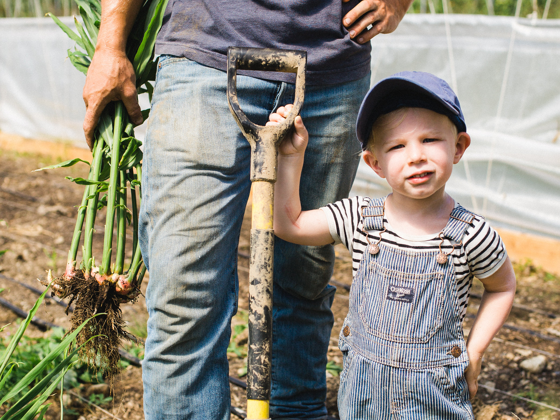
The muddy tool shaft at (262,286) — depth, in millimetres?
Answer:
Around 1593 millimetres.
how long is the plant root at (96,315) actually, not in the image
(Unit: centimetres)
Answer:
Best guess, 20.2 centimetres.
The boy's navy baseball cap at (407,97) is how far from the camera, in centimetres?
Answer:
165.8 centimetres.
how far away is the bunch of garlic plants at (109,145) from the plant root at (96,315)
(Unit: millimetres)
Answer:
311 millimetres
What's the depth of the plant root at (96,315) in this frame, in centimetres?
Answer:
Close to 181.4 centimetres.
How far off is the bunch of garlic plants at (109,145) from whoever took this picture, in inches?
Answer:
74.1 inches or so.
